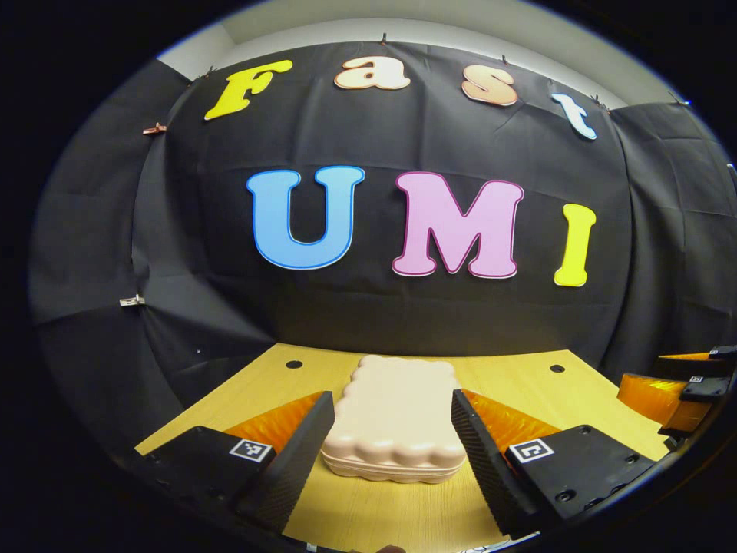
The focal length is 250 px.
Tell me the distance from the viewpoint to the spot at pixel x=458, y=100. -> Approximately 517 millimeters
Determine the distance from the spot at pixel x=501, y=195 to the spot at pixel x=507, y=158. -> Approximately 137 millimeters
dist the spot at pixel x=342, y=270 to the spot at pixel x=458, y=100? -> Approximately 687 millimeters
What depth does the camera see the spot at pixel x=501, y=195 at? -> Approximately 576 millimeters
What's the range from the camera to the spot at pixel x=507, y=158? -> Approximately 549 millimeters
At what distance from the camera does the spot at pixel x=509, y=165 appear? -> Approximately 553 millimeters
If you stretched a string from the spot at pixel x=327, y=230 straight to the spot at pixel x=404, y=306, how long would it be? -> Approximately 321 millimeters
